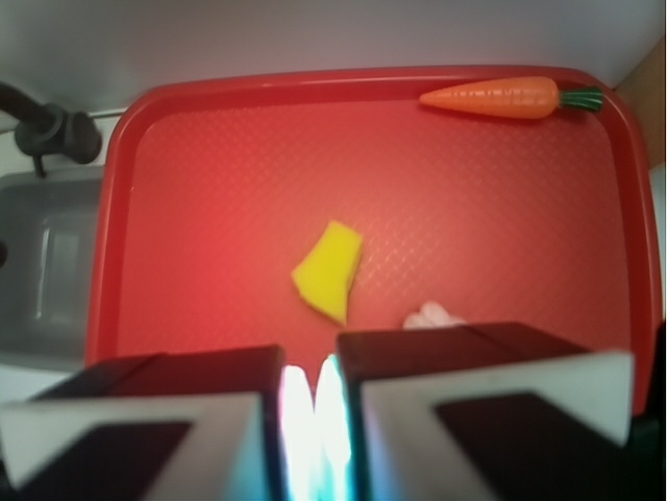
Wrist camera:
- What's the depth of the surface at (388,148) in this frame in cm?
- Its depth is about 26.4 cm.
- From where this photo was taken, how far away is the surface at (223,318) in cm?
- Roughly 26.1 cm.
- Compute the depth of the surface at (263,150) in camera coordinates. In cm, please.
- About 27.7 cm from the camera.
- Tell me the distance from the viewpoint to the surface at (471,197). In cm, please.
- The surface at (471,197) sits about 25.0 cm away.
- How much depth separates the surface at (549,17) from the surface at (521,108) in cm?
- by 3.6 cm
